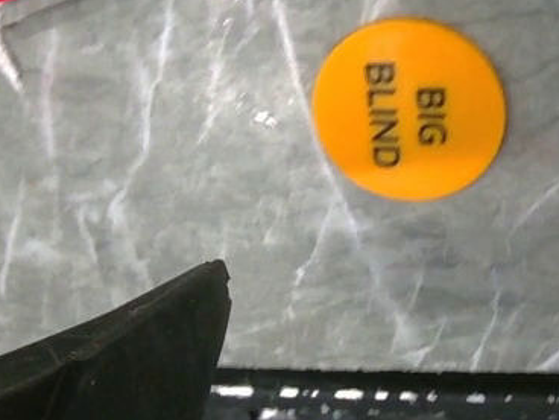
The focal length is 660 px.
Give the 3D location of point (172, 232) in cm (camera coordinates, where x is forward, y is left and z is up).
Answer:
(21.0, 3.1, -0.7)

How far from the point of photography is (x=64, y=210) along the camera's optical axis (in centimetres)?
21.8

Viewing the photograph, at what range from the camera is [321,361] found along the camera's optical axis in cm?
22.1

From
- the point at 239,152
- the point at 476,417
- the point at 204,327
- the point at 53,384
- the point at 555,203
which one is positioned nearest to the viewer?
the point at 53,384

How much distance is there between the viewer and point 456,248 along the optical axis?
18.2 cm

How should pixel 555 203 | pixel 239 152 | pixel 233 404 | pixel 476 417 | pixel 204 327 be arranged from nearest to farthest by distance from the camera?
pixel 204 327, pixel 555 203, pixel 239 152, pixel 476 417, pixel 233 404

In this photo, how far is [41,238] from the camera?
22.8 cm

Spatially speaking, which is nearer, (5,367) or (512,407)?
(5,367)

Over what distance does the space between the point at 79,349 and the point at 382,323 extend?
120 mm

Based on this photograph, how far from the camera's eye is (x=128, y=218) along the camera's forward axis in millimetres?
213

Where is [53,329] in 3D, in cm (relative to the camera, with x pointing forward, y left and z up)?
(25.0, 7.6, -4.1)

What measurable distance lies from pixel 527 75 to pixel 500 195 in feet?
0.113

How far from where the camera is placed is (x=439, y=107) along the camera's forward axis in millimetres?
159

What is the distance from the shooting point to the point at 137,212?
0.210 metres

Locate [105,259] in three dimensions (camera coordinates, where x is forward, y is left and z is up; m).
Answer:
(0.224, 0.053, -0.016)

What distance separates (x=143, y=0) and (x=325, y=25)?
0.152ft

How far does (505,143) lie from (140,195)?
10.8cm

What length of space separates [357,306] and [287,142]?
0.189ft

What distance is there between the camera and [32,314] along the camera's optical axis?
24.8 centimetres

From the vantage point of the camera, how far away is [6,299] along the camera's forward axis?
0.248 m

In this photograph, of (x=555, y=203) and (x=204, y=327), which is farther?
(x=555, y=203)

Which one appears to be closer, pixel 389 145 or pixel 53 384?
pixel 53 384

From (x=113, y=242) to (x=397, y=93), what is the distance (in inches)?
4.17
